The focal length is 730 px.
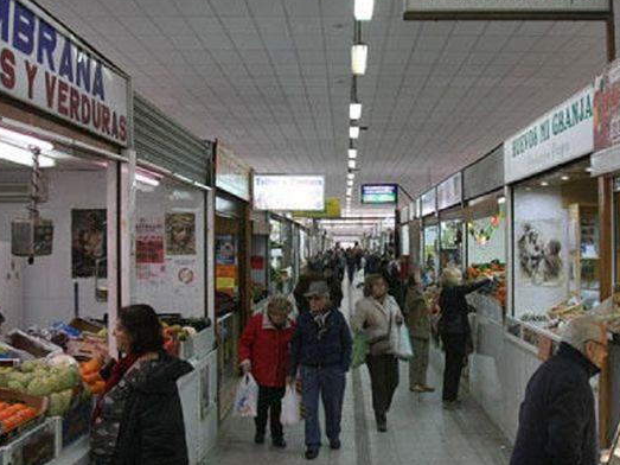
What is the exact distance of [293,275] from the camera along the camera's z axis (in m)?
19.8

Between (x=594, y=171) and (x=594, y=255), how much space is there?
12.5 ft

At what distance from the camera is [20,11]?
322 centimetres

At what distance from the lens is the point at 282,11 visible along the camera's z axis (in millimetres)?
8257

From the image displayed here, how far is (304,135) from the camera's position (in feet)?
55.1

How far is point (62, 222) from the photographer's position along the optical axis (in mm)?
8809

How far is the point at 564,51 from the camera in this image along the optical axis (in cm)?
961

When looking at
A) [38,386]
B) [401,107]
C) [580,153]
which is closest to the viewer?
[38,386]

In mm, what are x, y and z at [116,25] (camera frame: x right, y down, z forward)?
(-2306, -2485, 8955)

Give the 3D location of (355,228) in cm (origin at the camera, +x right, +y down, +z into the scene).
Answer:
(405, -37, 6502)

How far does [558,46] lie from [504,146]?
10.5ft

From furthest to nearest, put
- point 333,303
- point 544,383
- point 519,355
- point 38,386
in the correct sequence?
point 333,303 → point 519,355 → point 38,386 → point 544,383

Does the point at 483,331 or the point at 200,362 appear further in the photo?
the point at 483,331

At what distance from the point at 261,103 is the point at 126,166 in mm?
8642

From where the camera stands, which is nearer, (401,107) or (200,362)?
(200,362)

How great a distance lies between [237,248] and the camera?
9.61 meters

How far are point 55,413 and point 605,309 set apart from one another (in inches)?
120

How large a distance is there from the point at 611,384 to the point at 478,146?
14.4m

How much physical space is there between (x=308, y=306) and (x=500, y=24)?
4158 mm

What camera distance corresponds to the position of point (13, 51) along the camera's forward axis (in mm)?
3157

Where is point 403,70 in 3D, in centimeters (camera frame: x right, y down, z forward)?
(139, -240, 1069)

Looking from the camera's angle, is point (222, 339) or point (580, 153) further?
point (222, 339)

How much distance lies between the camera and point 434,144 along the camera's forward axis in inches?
703
